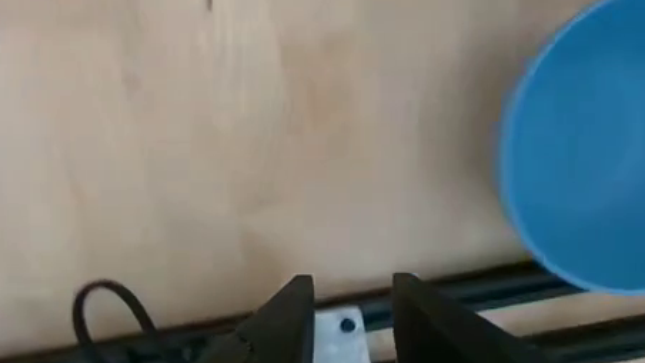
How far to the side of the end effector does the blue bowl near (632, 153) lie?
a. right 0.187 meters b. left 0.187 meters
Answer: a
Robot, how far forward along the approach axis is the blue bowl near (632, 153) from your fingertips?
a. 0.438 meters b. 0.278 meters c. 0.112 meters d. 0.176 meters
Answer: d
